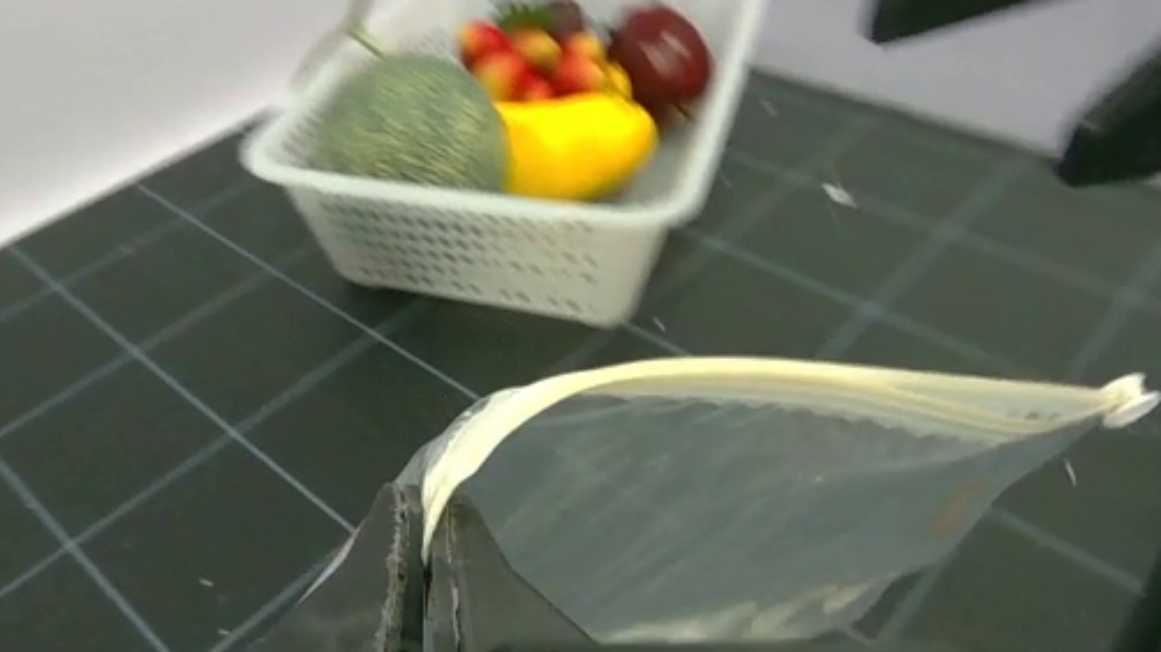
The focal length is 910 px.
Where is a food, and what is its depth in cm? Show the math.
Position in the image: (412, 119)
Edge pixels: (324, 107), (505, 130)
Size in pixels = √((505 − 324)² + (130 − 107)²) = 182 px
Real size ≈ 10.4 cm
Distance = focal length × real size ÷ size in pixels = 910 × 10.4 ÷ 182 = 52.0 cm
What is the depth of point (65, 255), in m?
0.650
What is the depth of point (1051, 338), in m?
0.508
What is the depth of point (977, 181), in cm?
62.3
